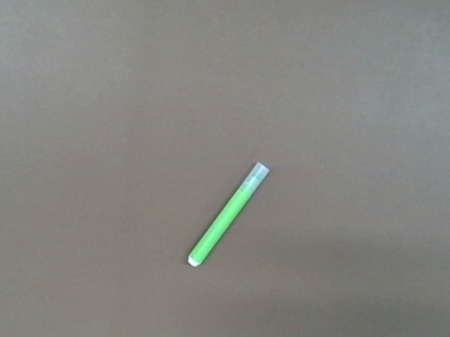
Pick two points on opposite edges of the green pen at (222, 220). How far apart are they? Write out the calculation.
Real size ~ 13.3 cm
Endpoints: (191, 264), (264, 165)
Apparent size = sqrt((264 - 191)**2 + (264 - 165)**2) = 123 px
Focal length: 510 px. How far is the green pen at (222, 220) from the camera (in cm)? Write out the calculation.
Depth = focal length * real size / apparent size = 510 * 13.3 / 123 = 55.1 cm
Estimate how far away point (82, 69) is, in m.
0.536
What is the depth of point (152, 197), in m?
0.557
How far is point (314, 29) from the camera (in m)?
0.532
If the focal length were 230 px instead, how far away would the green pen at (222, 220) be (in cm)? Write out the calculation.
Depth = focal length * real size / apparent size = 230 * 13.3 / 123 = 24.9 cm
